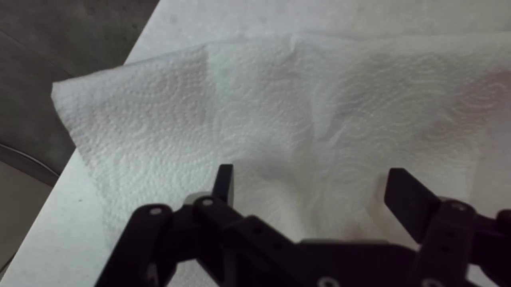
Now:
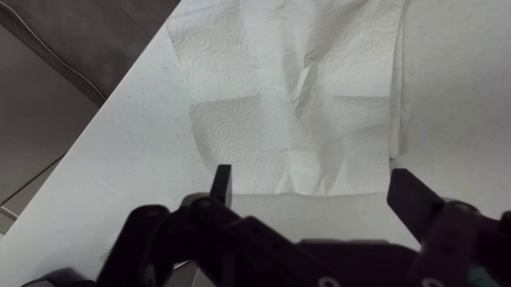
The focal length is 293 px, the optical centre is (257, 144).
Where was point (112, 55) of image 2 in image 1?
[58, 124]
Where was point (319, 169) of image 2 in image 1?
hidden
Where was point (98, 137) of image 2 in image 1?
[39, 276]
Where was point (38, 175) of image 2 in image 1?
out of view
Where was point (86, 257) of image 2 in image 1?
out of view
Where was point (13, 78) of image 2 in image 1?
out of view
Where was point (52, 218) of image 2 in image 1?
out of view
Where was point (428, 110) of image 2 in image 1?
out of view
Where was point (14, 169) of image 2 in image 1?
out of view
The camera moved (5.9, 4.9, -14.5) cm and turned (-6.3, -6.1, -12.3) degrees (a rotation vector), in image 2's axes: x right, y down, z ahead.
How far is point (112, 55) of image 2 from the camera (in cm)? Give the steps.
Match in image 1: (58, 124)
Lens distortion: small
Without the rotation = (58, 124) rotated by (6.3, 6.1, 12.3) degrees = (109, 56)
Disparity in x = 109 − 112 = -3 px, too small to triangulate
Estimated depth ≈ 130.5 cm
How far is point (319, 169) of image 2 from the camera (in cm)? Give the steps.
Match in image 1: hidden, so can't triangulate
Estimated depth ≈ 35.0 cm
